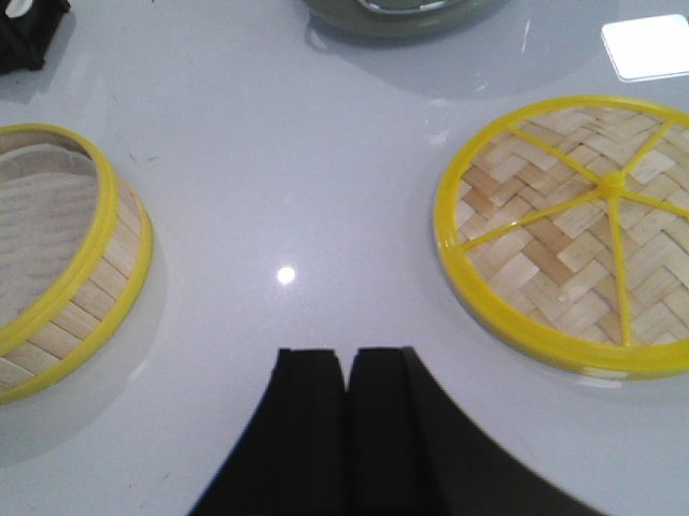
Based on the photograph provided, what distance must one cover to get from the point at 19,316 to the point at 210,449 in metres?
0.15

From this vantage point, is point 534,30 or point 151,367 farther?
point 534,30

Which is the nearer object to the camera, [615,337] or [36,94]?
[615,337]

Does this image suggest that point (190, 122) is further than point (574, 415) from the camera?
Yes

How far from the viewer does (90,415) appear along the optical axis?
0.36 meters

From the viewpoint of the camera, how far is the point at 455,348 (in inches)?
13.59

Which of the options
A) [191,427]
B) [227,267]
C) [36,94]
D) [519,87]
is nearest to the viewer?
[191,427]

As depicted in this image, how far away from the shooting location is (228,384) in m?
0.36

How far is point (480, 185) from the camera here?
0.38 metres

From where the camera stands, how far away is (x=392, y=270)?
38.4 cm

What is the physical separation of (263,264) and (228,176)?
100 millimetres

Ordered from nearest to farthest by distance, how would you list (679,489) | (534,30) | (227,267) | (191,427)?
(679,489) → (191,427) → (227,267) → (534,30)

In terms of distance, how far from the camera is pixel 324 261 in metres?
0.40

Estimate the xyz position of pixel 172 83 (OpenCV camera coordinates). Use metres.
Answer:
(-0.171, -0.166, 0.543)

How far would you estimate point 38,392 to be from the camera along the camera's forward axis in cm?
38.2

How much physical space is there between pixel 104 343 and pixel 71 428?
6.1 cm

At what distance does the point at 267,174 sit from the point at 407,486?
1.294 ft

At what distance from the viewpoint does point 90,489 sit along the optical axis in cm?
33.9

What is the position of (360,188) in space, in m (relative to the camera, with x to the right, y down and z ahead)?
(0.015, -0.046, 0.429)

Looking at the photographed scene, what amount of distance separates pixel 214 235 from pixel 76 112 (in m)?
0.24

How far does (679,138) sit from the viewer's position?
0.37 m

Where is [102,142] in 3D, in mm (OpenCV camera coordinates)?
(-229, -99, 513)

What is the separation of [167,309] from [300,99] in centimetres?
22.9
